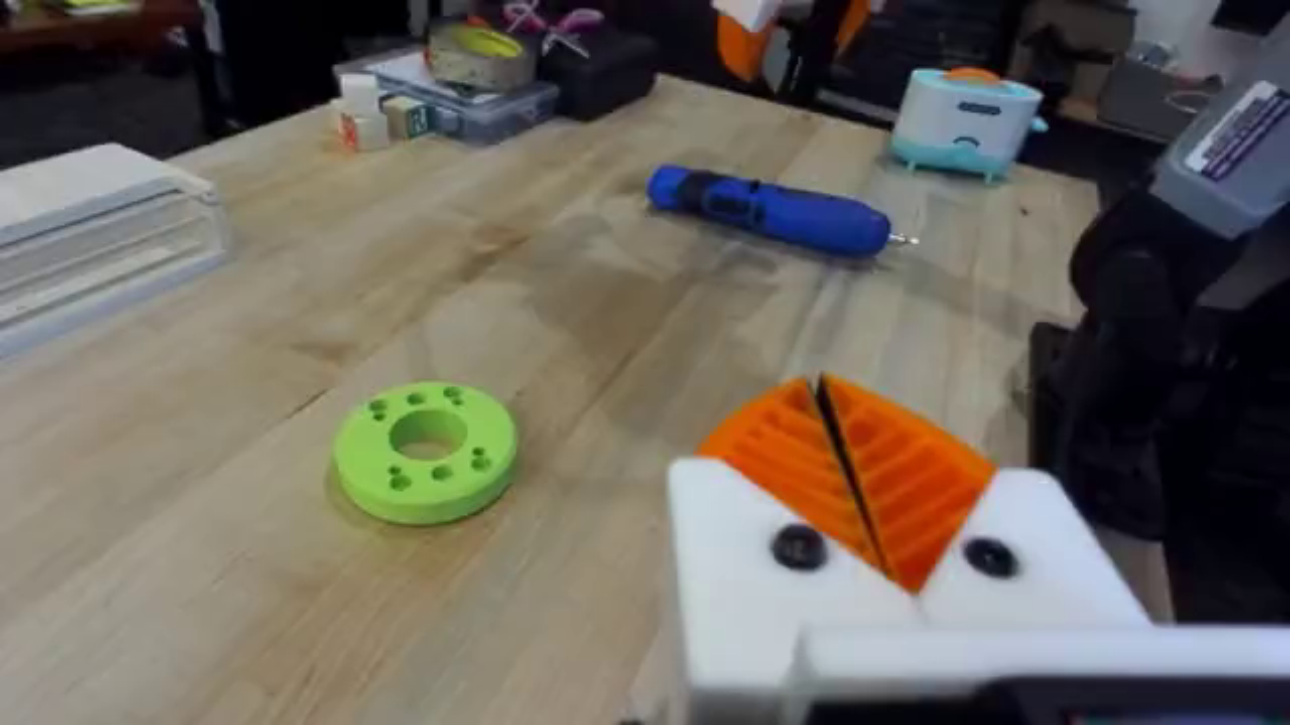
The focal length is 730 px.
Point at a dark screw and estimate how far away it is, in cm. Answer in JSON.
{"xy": [799, 550], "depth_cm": 10.9}
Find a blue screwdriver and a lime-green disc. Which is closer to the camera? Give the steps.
Blue screwdriver: pixel (813, 220), depth ≈ 59.6 cm
Lime-green disc: pixel (428, 442), depth ≈ 38.9 cm
Comparison: 38.9 < 59.6
Answer: lime-green disc
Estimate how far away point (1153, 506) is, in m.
0.41
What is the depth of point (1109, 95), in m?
1.66
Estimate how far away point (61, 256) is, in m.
0.43
